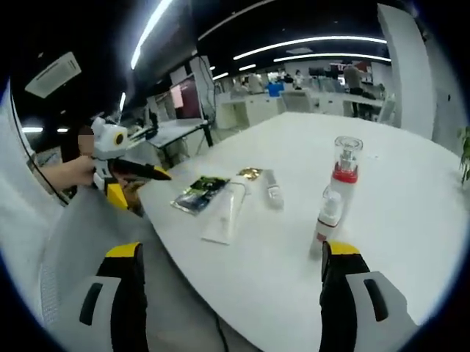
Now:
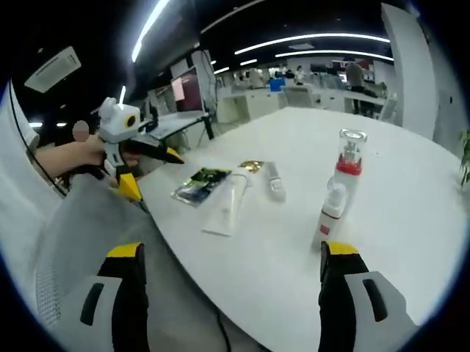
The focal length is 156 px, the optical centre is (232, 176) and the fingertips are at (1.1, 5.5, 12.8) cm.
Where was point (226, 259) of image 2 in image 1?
[225, 267]
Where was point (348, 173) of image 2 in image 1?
[344, 181]
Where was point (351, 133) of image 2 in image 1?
[347, 141]
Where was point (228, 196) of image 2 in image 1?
[226, 205]
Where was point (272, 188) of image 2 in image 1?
[270, 195]
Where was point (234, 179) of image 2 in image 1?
[233, 187]
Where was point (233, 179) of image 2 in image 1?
[232, 187]
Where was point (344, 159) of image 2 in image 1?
[340, 167]
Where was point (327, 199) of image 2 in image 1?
[323, 208]
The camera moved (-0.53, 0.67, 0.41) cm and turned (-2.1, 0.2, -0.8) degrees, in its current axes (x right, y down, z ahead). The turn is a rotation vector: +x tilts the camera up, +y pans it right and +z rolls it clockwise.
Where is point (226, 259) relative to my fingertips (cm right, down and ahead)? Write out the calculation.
Match in image 1: (225, 267)
Lens distortion: too large to triangulate
Depth by eye ≈ 23.2 cm
Right of the camera ≈ -0.9 cm
Down from the camera ≈ 13.7 cm
Offset = (right, down, depth) - fingertips = (-0.9, 13.7, 23.2) - (1.1, 5.5, 12.8) = (-2.0, 8.2, 10.4) cm
If I closed now, would that point be between the fingertips? no
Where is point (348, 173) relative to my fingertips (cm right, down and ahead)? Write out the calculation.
Match in image 1: (344, 181)
Lens distortion: too large to triangulate
Depth by eye ≈ 15.9 cm
Right of the camera ≈ 14.8 cm
Down from the camera ≈ -0.4 cm
Offset = (right, down, depth) - fingertips = (14.8, -0.4, 15.9) - (1.1, 5.5, 12.8) = (13.7, -5.9, 3.1) cm
If I closed now, would that point be between the fingertips? no
